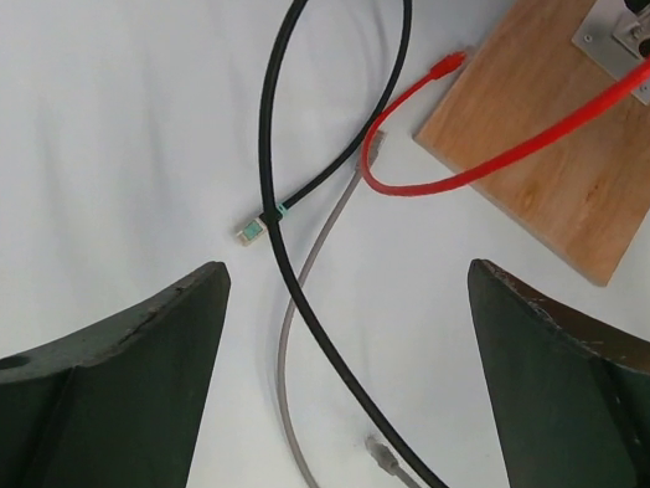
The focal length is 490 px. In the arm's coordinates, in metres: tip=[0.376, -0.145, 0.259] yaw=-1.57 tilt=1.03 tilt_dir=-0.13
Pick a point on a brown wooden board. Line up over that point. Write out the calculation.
Brown wooden board: at (584, 193)
Spot straight below the gripper: (289, 274)
Error right in the picture ≈ 0.268 m
Error up in the picture ≈ 0.071 m
Picture right, in the arm's axes = (cos(yaw), sin(yaw)) = (cos(-1.57), sin(-1.57)) = (0.001, -1.000)
Picture up, in the arm's axes = (-sin(yaw), cos(yaw)) = (1.000, 0.001)
Move = error right × picture right + error up × picture up = 0.268 × (0.001, -1.000) + 0.071 × (1.000, 0.001) = (0.071, -0.268) m
Target = tip + move = (0.376, -0.145) + (0.071, -0.268) = (0.447, -0.413) m
Length of the move = √(0.071² + (-0.268)²) = 0.277 m
Lined up to begin with (within 0.02 m)? 0.277 ≥ 0.02, so no
